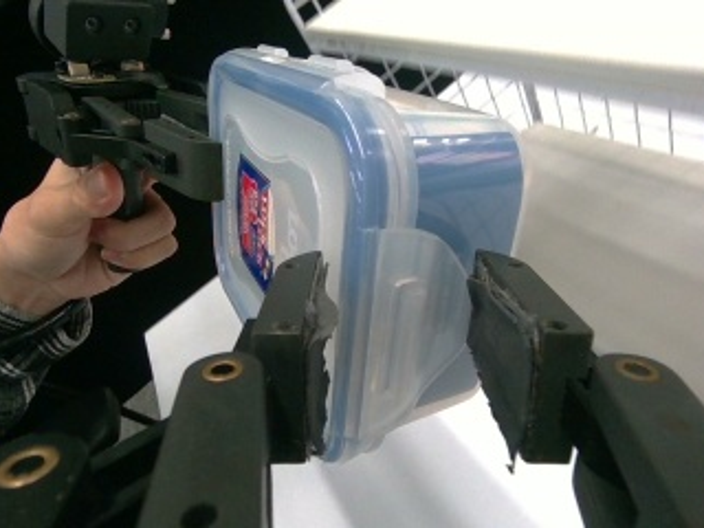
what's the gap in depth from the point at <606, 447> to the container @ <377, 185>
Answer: Roughly 1.0 inches
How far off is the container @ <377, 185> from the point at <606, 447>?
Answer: Roughly 2.2 inches
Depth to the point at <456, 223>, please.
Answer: Roughly 4.1 inches
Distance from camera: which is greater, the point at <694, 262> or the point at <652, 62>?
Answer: The point at <694, 262>
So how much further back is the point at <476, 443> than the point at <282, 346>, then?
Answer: Roughly 8.5 inches
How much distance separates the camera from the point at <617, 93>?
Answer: Roughly 5.2 inches
